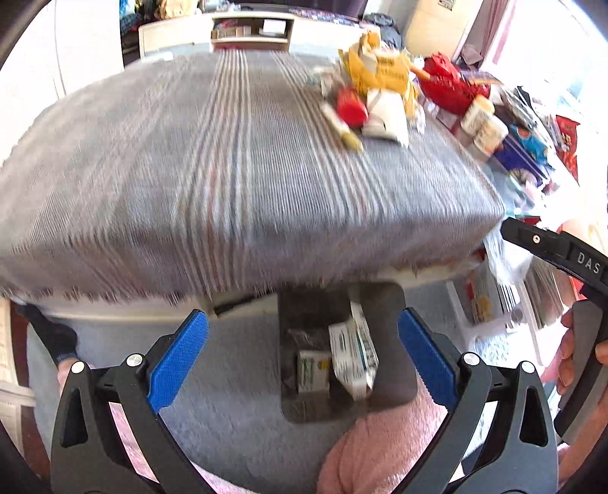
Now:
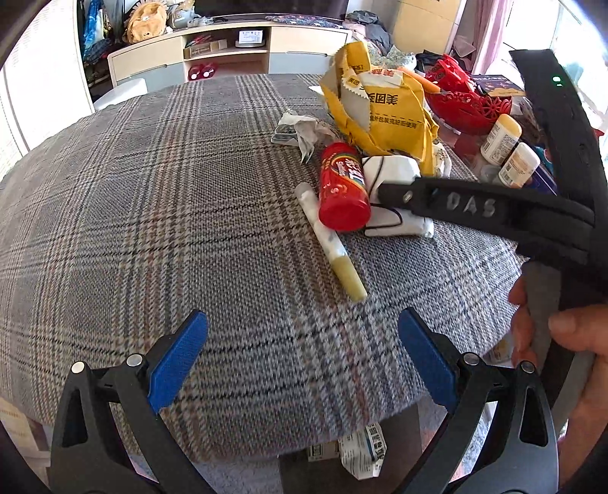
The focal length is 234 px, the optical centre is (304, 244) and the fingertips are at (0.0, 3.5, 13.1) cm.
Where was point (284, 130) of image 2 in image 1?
[311, 81]
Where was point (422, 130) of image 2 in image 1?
[407, 82]
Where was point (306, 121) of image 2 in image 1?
[328, 73]
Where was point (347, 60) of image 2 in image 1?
[367, 39]
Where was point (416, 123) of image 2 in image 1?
[404, 77]
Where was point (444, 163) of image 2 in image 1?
[418, 110]
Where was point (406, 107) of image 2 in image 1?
[398, 67]
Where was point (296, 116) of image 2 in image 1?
[321, 69]
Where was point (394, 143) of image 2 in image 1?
[389, 85]
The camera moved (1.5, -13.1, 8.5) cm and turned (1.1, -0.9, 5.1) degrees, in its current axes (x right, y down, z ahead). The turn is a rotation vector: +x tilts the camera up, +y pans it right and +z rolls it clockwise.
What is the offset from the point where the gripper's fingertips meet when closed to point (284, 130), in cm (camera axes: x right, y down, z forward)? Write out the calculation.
Match in image 1: (311, 81)
Lens distortion: too large to triangulate
Depth ≈ 22.1 cm
Right of the camera ≈ -2.1 cm
Down from the camera ≈ -11.8 cm
Offset = (right, down, depth) - fingertips = (-2.1, -11.8, 22.1) - (0.0, 3.5, 13.1) = (-2.1, -15.3, 9.0) cm
Between the fingers? no
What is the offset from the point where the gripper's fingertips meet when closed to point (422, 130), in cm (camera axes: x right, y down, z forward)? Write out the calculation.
Match in image 1: (407, 82)
Lens distortion: too large to triangulate
Depth ≈ 14.2 cm
Right of the camera ≈ 8.7 cm
Down from the camera ≈ -8.4 cm
Offset = (right, down, depth) - fingertips = (8.7, -8.4, 14.2) - (0.0, 3.5, 13.1) = (8.7, -11.9, 1.1) cm
Between the fingers? no
